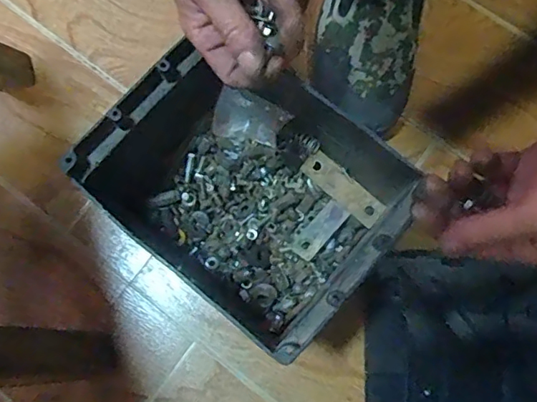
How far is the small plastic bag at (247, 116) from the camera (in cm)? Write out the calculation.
Edge pixels: (216, 102), (292, 118)
Actual span: about 7.0 cm
Span in pixels = sqrt((292 - 216)^2 + (118 - 102)^2) = 78 px
Focal length: about 510 px
Distance = focal length * actual span / span in pixels = 510 * 7.0 / 78 = 45.8 cm
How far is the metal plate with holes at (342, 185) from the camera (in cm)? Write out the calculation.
Edge pixels: (308, 157), (378, 218)
Actual span: about 8.3 cm
Span in pixels = sqrt((378 - 308)^2 + (218 - 157)^2) = 93 px
Distance = focal length * actual span / span in pixels = 510 * 8.3 / 93 = 45.5 cm
